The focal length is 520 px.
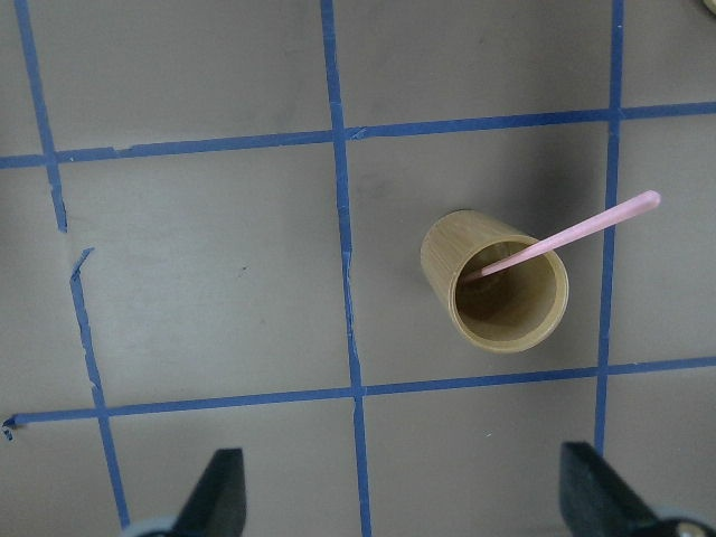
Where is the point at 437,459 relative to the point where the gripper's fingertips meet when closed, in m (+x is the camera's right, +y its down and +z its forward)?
(0.063, 0.136, 0.362)

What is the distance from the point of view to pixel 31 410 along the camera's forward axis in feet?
1.616

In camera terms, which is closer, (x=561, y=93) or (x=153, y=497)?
(x=561, y=93)

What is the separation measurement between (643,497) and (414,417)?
0.869 feet

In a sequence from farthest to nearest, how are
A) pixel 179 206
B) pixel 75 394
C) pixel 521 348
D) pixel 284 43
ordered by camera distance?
pixel 75 394
pixel 179 206
pixel 284 43
pixel 521 348

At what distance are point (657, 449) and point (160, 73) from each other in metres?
0.592

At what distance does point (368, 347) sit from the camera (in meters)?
0.490

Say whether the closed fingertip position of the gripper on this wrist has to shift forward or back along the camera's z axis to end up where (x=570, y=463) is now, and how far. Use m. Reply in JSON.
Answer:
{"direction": "back", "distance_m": 0.021}

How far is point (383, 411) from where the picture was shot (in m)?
0.506

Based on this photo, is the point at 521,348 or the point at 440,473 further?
the point at 440,473

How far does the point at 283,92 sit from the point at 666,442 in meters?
0.507

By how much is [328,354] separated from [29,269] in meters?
0.278

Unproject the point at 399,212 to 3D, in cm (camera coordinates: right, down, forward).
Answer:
(3.1, -4.7, 46.0)

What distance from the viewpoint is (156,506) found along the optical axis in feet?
1.716

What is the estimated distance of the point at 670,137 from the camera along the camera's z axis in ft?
1.486

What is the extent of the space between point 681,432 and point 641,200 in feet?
1.268

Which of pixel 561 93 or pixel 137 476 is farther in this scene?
pixel 137 476

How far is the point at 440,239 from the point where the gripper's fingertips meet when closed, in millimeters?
275

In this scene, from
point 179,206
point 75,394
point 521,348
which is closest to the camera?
point 521,348

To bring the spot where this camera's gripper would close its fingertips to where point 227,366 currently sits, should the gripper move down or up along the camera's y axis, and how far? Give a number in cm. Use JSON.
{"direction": "down", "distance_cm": 3.6}

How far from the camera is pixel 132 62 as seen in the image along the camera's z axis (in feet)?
1.385

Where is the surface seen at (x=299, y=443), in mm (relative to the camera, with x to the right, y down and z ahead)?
(-65, 177, 512)

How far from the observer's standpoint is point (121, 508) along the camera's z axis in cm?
52.2

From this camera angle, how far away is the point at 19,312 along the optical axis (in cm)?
46.9

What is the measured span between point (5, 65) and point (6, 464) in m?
0.375

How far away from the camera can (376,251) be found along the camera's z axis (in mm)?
468

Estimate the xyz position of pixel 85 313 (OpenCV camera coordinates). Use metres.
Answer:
(-0.255, 0.044, 0.472)
